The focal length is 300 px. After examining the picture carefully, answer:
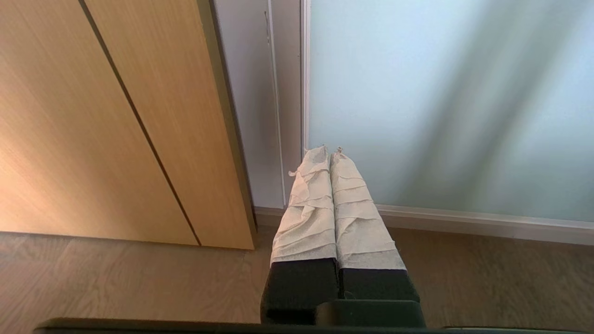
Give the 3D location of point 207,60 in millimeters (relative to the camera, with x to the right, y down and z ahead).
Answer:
(-129, -159, 432)

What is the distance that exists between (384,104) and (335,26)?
0.19 metres

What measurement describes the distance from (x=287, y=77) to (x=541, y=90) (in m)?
0.48

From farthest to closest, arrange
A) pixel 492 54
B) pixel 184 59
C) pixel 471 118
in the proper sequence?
1. pixel 471 118
2. pixel 492 54
3. pixel 184 59

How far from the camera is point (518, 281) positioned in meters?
0.78

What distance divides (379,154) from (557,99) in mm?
351

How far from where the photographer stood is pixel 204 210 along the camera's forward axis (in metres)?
0.71

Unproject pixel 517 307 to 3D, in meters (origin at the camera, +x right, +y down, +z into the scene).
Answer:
(0.547, 0.338, 0.737)

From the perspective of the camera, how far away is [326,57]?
56.5cm

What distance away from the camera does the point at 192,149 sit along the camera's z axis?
22.25 inches

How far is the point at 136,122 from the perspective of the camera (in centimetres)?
52.9

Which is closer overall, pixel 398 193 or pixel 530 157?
pixel 530 157

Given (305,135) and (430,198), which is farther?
(430,198)

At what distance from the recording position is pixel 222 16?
1.605ft

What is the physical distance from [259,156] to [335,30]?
32.7 centimetres

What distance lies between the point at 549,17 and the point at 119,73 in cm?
68.0

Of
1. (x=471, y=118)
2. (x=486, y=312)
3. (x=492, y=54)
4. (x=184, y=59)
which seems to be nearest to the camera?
(x=184, y=59)

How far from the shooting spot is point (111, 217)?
772mm

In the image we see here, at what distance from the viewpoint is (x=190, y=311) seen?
744mm

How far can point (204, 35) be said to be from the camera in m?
0.41

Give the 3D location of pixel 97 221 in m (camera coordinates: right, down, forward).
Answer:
(-0.532, 0.134, 0.795)

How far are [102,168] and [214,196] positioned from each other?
23.7 cm

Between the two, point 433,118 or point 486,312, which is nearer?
point 433,118
